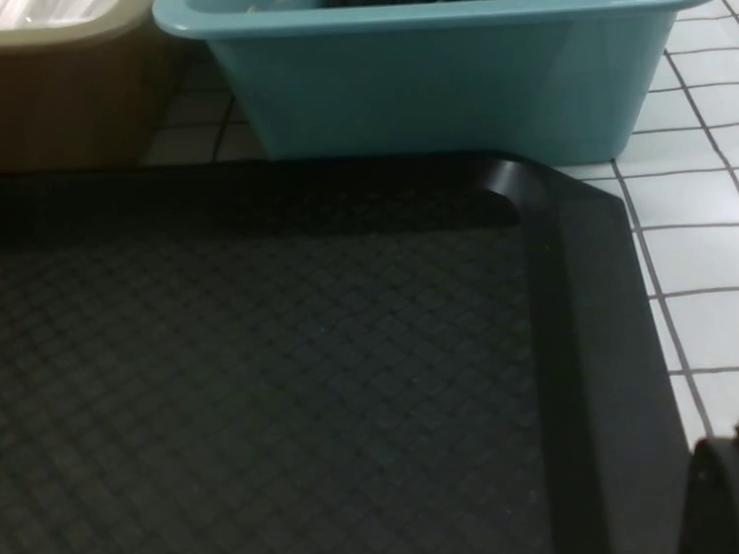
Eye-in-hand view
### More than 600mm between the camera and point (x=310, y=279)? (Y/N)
N

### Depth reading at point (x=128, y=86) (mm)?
approx. 424mm

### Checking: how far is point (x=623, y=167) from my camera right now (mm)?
approx. 409mm

